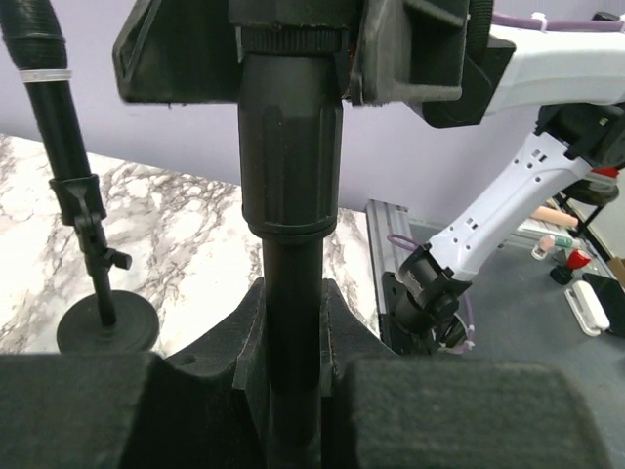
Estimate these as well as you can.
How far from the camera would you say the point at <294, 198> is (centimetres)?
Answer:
~9.1 centimetres
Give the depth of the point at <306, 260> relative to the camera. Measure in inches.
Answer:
~4.0 inches
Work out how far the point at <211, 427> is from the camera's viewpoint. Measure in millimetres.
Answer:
~56 millimetres
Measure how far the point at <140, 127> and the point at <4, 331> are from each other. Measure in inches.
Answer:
~16.6 inches
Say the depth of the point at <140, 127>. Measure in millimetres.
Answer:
~719 millimetres
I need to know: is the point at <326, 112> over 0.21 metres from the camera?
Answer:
no
